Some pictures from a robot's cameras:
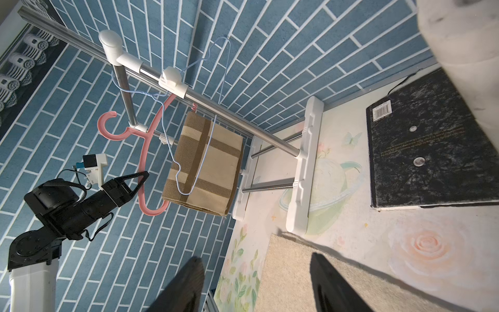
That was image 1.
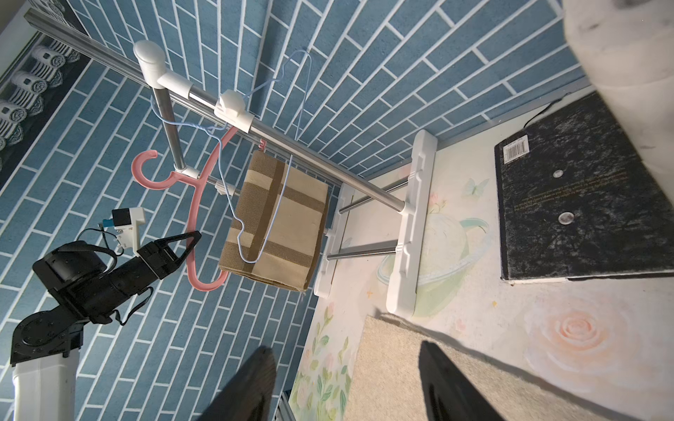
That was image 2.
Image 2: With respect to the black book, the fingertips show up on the left side of the frame.
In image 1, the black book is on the right.
